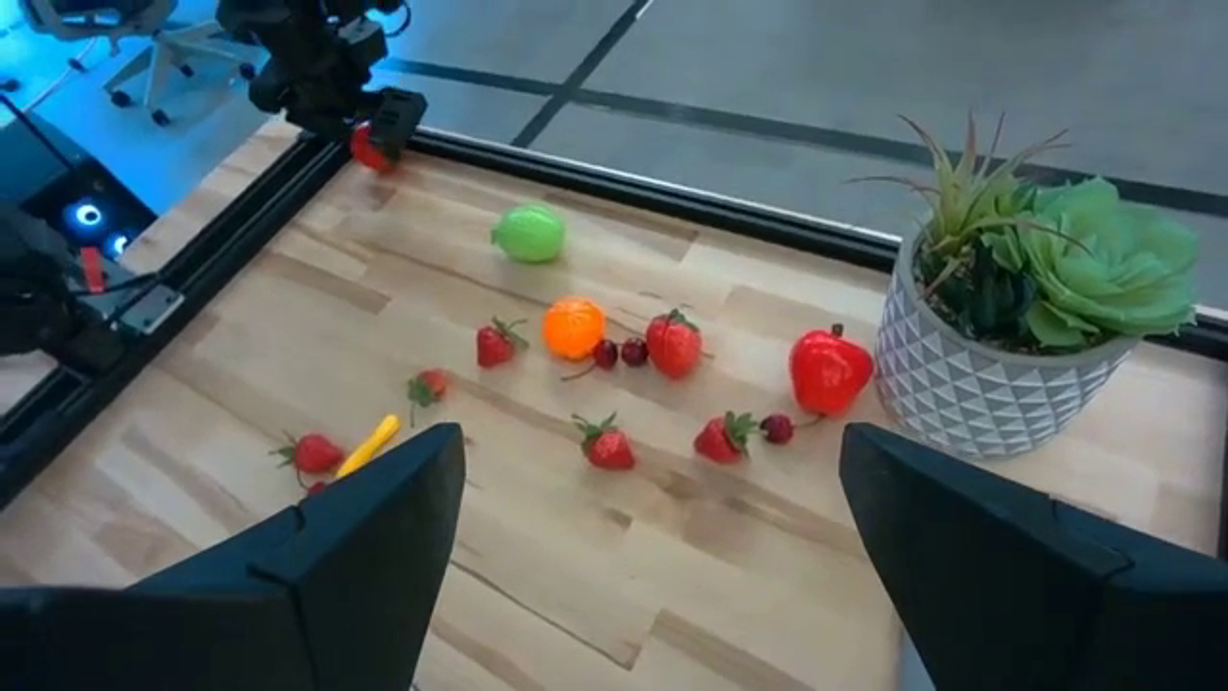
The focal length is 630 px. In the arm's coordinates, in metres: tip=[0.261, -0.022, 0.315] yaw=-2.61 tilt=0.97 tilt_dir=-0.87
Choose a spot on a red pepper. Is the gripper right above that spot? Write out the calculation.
Red pepper: at (829, 371)
Where the gripper would land: (752, 669)
Offset right in the picture ≈ 0.075 m
Offset up in the picture ≈ 0.179 m
Picture right, in the arm's axes = (cos(yaw), sin(yaw)) = (cos(-2.61), sin(-2.61)) = (-0.862, -0.507)
Picture up, in the arm's axes = (-sin(yaw), cos(yaw)) = (0.507, -0.862)
Move = offset right × picture right + offset up × picture up = 0.075 × (-0.862, -0.507) + 0.179 × (0.507, -0.862) = (0.026, -0.192) m
Target = tip + move = (0.261, -0.022) + (0.026, -0.192) = (0.287, -0.214) m
Distance to move = √(0.026² + (-0.192)²) = 0.194 m
Lined up (within 0.02 m)? 0.194 ≥ 0.02, so no
